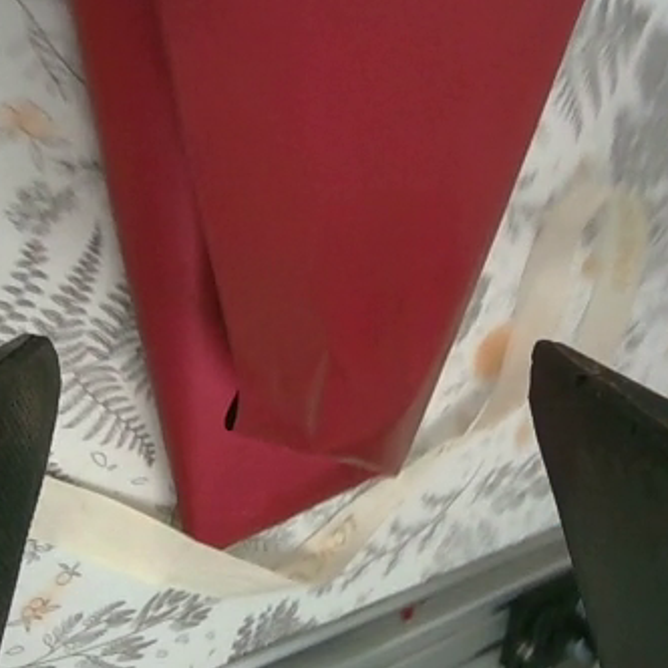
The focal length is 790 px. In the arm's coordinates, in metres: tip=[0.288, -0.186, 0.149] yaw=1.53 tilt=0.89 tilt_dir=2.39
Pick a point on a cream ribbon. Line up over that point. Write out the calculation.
Cream ribbon: at (123, 548)
Spot straight below the gripper: (25, 234)
Offset right in the image ≈ 0.030 m
Offset up in the image ≈ -0.133 m
Image right, in the arm's axes = (cos(yaw), sin(yaw)) = (cos(1.53), sin(1.53)) = (0.041, 0.999)
Image up, in the arm's axes = (-sin(yaw), cos(yaw)) = (-0.999, 0.041)
Move = offset right * image right + offset up * image up = 0.030 * (0.041, 0.999) + (-0.133) * (-0.999, 0.041) = (0.134, 0.025) m
Goal = tip + move = (0.288, -0.186) + (0.134, 0.025) = (0.422, -0.161) m
Length of the move = sqrt(0.134^2 + 0.025^2) = 0.136 m
Lined up to begin with (within 0.02 m)? 0.136 >= 0.02, so no
